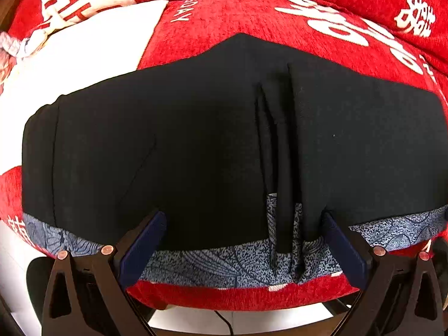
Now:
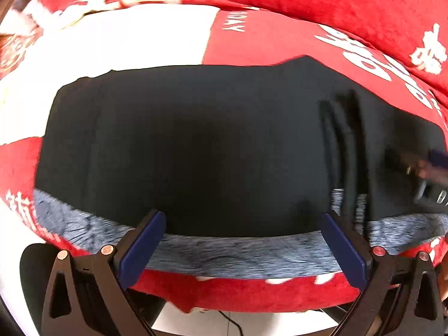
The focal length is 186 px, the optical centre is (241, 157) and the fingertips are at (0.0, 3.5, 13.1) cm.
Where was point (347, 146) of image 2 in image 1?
[280, 137]
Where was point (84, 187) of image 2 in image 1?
[53, 207]
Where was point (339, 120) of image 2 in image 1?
[270, 104]
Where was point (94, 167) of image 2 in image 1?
[58, 188]
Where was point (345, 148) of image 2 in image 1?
[278, 140]
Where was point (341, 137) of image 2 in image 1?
[273, 124]
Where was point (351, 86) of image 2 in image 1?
[292, 60]
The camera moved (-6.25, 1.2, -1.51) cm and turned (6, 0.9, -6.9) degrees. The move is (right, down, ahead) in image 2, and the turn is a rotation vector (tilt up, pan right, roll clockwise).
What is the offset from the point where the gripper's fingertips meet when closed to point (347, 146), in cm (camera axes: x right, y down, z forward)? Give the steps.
Same point in image 1: (280, 137)
Lens distortion: too large to triangulate
Depth by eye ≈ 14.0 cm
Right of the camera ≈ 9.0 cm
Down from the camera ≈ -0.9 cm
From the fingertips = (right, down, depth) - fingertips = (9.0, -0.9, 14.0) - (0.0, 3.5, 13.1) = (9.0, -4.4, 0.9) cm
Between the fingers? no
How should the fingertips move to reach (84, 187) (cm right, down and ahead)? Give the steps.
Same point in image 1: (53, 207)
Lens distortion: too large to triangulate
Depth by eye ≈ 11.9 cm
Right of the camera ≈ -13.8 cm
Down from the camera ≈ 2.6 cm
From the fingertips = (right, down, depth) - fingertips = (-13.8, 2.6, 11.9) - (0.0, 3.5, 13.1) = (-13.8, -0.9, -1.2) cm
Between the fingers? no
